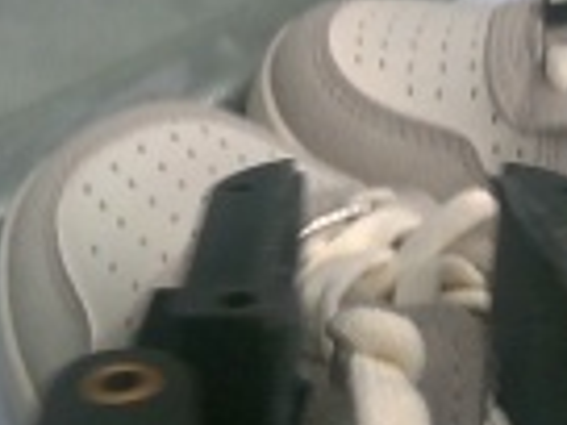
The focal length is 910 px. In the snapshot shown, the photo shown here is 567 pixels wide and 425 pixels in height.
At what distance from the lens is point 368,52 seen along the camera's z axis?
0.619ft

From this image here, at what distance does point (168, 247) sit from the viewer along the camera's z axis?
0.142 m

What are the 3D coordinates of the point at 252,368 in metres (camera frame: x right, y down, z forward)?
(-0.003, 0.013, 0.075)

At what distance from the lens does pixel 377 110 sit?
0.591 ft

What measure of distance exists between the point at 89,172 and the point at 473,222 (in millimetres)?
77

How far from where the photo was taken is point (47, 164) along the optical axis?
164 millimetres

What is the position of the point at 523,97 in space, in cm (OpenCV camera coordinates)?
(4.7, -2.2, 17.6)

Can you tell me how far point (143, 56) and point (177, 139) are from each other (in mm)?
73

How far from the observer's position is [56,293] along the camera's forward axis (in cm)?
13.8

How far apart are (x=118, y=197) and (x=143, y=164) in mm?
10

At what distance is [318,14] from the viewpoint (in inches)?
7.81

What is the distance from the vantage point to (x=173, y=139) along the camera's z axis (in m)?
0.163

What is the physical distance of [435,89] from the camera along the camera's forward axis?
182 mm

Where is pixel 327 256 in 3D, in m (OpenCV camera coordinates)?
(0.005, 0.005, 0.102)

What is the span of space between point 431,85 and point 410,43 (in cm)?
1.3

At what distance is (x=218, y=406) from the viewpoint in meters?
0.076
